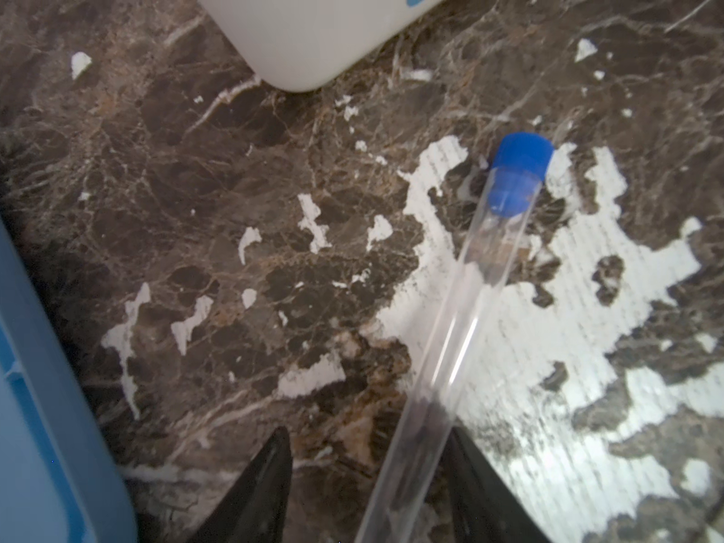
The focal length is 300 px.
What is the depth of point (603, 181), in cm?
9.7
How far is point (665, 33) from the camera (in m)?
0.097
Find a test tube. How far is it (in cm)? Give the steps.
Position in the image: (478, 279)
Edge pixels: (431, 333), (476, 349)
Size in pixels = √((476 - 431)² + (349 - 333)²) = 48 px
Physical size ≈ 1.5 cm
Depth = focal length × physical size / size in pixels = 300 × 1.5 / 48 = 9.4 cm
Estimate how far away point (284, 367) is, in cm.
10.5
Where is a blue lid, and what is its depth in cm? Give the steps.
Position in the image: (523, 155)
Edge pixels: (492, 166), (541, 182)
Size in pixels = √((541 - 492)² + (182 - 166)²) = 52 px
Physical size ≈ 1.5 cm
Depth = focal length × physical size / size in pixels = 300 × 1.5 / 52 = 8.7 cm
